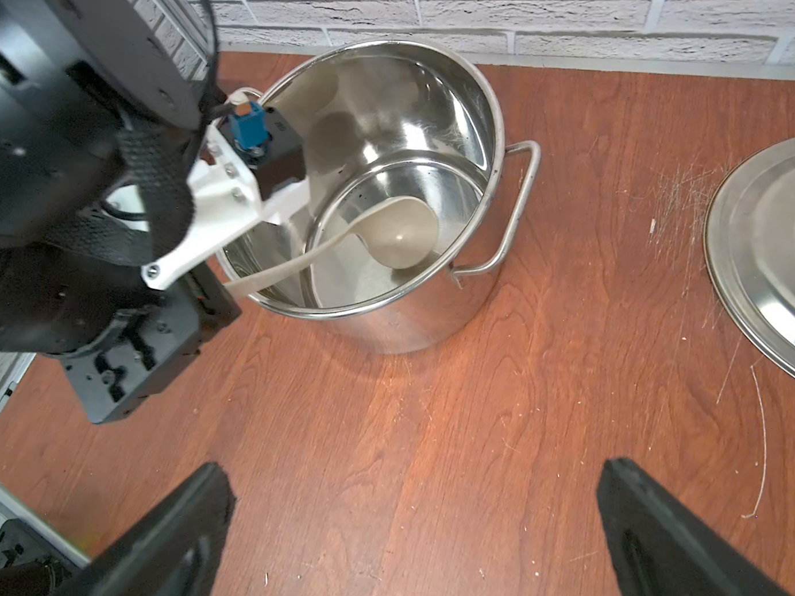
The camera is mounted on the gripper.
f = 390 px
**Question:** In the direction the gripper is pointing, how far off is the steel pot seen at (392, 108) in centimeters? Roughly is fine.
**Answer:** The steel pot: 40 centimetres.

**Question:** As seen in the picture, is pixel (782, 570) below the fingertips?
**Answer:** Yes.

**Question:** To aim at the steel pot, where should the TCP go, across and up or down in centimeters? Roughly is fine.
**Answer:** Move the gripper 3 centimetres to the left and 4 centimetres up.

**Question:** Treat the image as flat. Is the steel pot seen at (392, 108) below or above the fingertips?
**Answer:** The steel pot seen at (392, 108) appears above the fingertips in the image.

